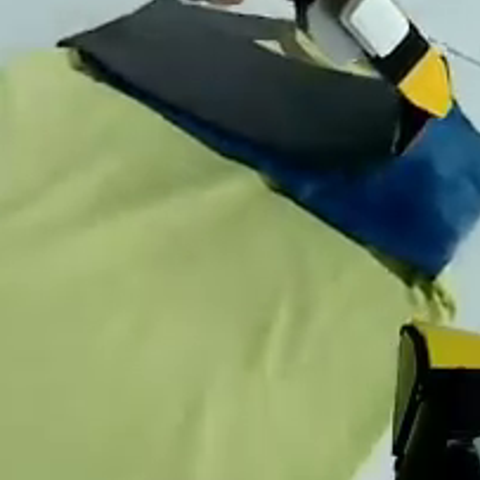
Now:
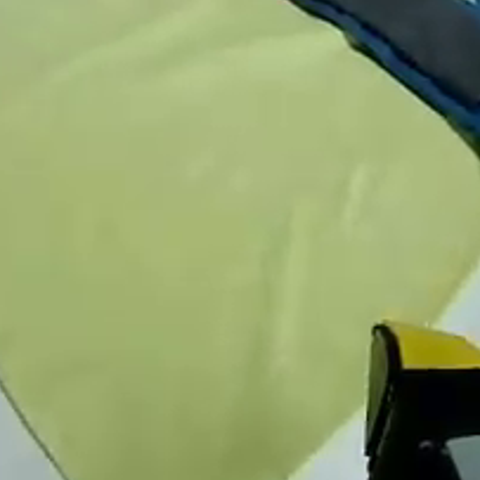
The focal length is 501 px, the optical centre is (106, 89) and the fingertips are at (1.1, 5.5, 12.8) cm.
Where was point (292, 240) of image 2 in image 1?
[212, 395]
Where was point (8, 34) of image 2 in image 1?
out of view
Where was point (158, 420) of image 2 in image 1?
out of view
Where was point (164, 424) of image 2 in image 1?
out of view
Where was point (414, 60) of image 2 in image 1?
[336, 194]
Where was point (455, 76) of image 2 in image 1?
[378, 204]
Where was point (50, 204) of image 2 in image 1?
out of view
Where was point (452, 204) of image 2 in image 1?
[378, 339]
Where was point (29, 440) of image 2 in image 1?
out of view
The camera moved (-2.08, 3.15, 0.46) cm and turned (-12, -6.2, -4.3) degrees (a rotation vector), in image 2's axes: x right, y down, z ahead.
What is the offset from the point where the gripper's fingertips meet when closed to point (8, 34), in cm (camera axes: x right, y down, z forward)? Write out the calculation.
Match in image 1: out of view, so can't triangulate
Estimated depth ~ 28.8 cm
Right of the camera ~ -5.8 cm
Down from the camera ~ -3.2 cm
Offset = (right, down, depth) - fingertips = (-5.8, -3.2, 28.8) - (1.1, 5.5, 12.8) = (-6.9, -8.7, 16.0) cm
Between the fingers? no
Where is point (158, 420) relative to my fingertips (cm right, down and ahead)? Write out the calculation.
Match in image 1: out of view, so can't triangulate
Estimated depth ~ 13.9 cm
Right of the camera ~ 1.7 cm
Down from the camera ~ 10.9 cm
Offset = (right, down, depth) - fingertips = (1.7, 10.9, 13.9) - (1.1, 5.5, 12.8) = (0.6, 5.4, 1.1) cm
Between the fingers? no
